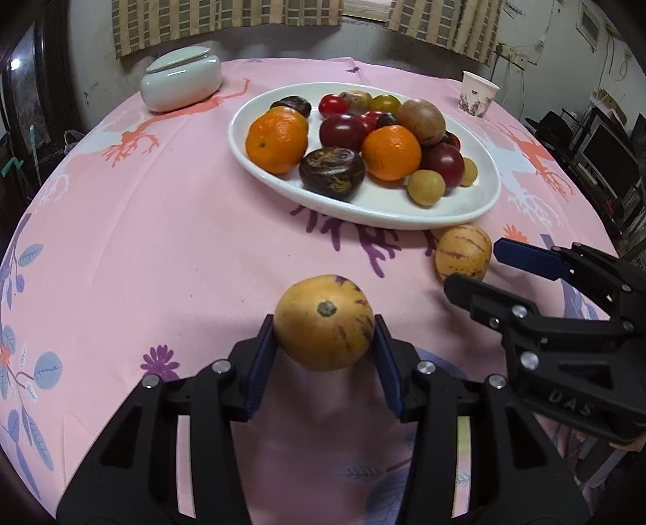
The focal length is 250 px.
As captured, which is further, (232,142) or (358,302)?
(232,142)

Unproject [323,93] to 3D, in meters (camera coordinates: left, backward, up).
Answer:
(-0.001, -0.262, 0.203)

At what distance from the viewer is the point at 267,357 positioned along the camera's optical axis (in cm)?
9.4

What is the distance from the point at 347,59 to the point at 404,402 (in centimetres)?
63.4

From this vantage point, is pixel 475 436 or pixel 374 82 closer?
pixel 475 436

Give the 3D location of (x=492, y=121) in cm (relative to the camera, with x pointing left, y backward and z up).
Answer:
(-34.3, -35.8, 27.2)

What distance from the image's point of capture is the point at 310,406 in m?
0.104

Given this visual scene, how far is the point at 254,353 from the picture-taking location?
0.087 meters

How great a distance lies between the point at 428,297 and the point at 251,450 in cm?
13.1

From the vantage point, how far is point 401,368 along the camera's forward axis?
0.256ft

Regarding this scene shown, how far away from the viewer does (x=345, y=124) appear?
174mm

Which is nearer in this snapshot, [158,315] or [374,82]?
[158,315]

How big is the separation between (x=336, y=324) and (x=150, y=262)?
0.424 ft

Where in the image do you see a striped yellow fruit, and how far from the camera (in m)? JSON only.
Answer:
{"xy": [324, 322], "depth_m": 0.097}

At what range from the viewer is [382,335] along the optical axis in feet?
0.329

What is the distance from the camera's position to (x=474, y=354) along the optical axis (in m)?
0.122

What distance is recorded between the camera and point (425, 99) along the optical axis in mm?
347

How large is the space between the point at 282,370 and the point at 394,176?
0.487 feet
